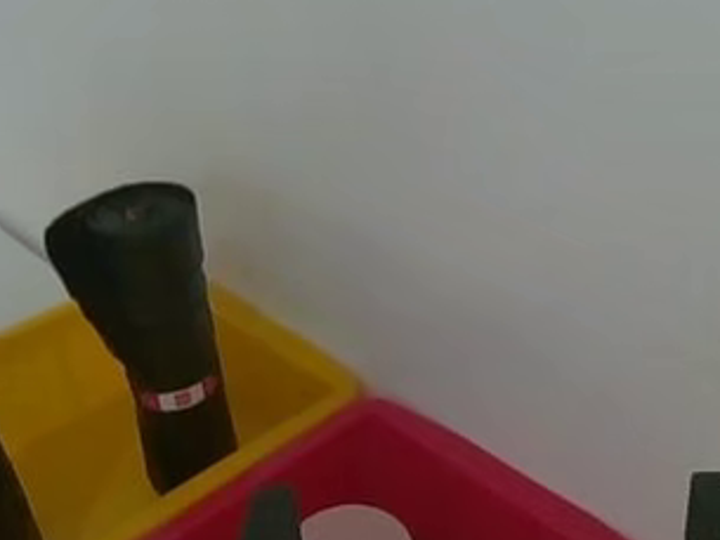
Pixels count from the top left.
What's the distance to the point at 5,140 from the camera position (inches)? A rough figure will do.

Close to 27 in.

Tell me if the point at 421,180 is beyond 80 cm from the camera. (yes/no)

No.

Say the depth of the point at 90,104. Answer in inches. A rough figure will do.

Somewhere near 22 in.

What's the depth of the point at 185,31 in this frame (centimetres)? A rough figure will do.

About 46 cm.

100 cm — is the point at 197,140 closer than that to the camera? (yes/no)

Yes.

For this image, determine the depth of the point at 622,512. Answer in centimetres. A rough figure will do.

I'd estimate 35 cm.

